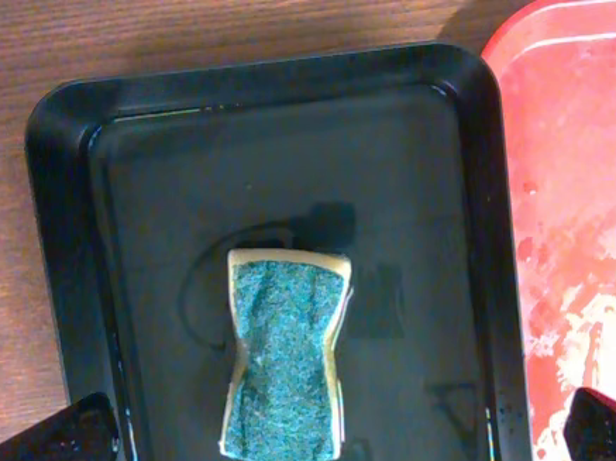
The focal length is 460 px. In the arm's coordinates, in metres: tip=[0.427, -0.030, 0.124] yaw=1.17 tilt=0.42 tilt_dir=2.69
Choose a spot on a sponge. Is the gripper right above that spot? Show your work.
Sponge: pixel (289, 284)
Where the gripper would land: (336, 322)
Offset right in the picture: about -0.020 m
Offset up in the picture: about 0.017 m
Picture right, in the arm's axes = (cos(yaw), sin(yaw)) = (cos(1.17), sin(1.17)) = (0.390, 0.921)
Picture up, in the arm's axes = (-sin(yaw), cos(yaw)) = (-0.921, 0.390)
Move = offset right * picture right + offset up * picture up = -0.020 * (0.390, 0.921) + 0.017 * (-0.921, 0.390) = (-0.023, -0.012) m
New position = tip + move = (0.427, -0.030) + (-0.023, -0.012) = (0.404, -0.042) m
Length of the move = sqrt((-0.023)^2 + (-0.012)^2) = 0.026 m
Lined up (within 0.02 m)? 0.026 >= 0.02, so no
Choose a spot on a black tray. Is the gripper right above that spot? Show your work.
Black tray: pixel (326, 154)
Where the gripper would land: (336, 322)
Offset right in the picture: about -0.006 m
Offset up in the picture: about 0.077 m
Picture right, in the arm's axes = (cos(yaw), sin(yaw)) = (cos(1.17), sin(1.17)) = (0.390, 0.921)
Picture up, in the arm's axes = (-sin(yaw), cos(yaw)) = (-0.921, 0.390)
Move = offset right * picture right + offset up * picture up = -0.006 * (0.390, 0.921) + 0.077 * (-0.921, 0.390) = (-0.073, 0.025) m
New position = tip + move = (0.427, -0.030) + (-0.073, 0.025) = (0.354, -0.005) m
Length of the move = sqrt((-0.073)^2 + 0.025^2) = 0.077 m
Lined up (within 0.02 m)? 0.077 >= 0.02, so no
